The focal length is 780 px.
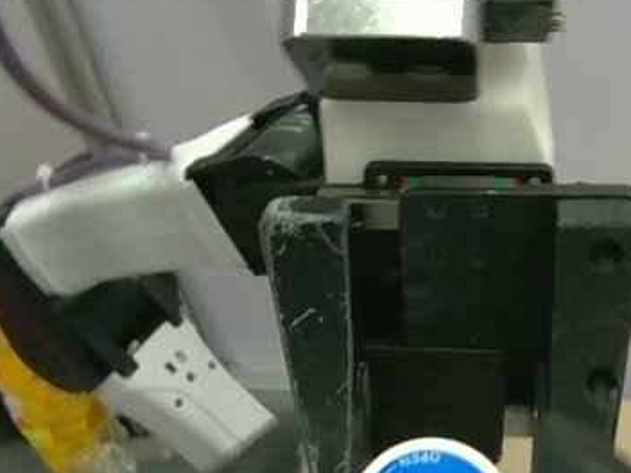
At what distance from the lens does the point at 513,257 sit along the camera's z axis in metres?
0.20

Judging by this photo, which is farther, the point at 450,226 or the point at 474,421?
the point at 474,421

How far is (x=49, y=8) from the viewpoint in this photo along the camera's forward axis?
2.233ft

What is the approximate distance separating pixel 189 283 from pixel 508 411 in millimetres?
677

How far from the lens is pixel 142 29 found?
693 mm

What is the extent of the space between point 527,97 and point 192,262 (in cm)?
23.9

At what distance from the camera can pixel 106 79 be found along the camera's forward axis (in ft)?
2.40

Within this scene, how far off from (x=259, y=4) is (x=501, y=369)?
494mm

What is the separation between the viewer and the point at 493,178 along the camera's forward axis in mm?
200

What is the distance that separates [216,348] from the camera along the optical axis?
36.34 inches

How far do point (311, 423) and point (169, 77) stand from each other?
561 mm

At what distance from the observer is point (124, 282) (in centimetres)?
51.7

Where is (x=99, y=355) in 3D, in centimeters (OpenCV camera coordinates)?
(-13.1, 7.4, 50.6)

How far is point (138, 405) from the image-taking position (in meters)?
0.52

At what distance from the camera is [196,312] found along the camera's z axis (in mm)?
899

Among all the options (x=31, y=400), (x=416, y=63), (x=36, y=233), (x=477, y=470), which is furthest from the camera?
(x=31, y=400)

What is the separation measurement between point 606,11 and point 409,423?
1.465 feet

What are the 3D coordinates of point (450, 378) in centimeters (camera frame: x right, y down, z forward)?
(4.0, 4.2, 22.4)

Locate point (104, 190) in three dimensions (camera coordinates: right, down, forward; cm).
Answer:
(-10.6, -2.3, 42.0)

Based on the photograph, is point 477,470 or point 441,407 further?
point 441,407

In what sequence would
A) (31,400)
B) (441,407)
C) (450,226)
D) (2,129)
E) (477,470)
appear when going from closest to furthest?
(477,470)
(450,226)
(441,407)
(31,400)
(2,129)

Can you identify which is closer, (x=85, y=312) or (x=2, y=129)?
(x=85, y=312)

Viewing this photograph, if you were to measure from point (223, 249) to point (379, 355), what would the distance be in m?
0.16
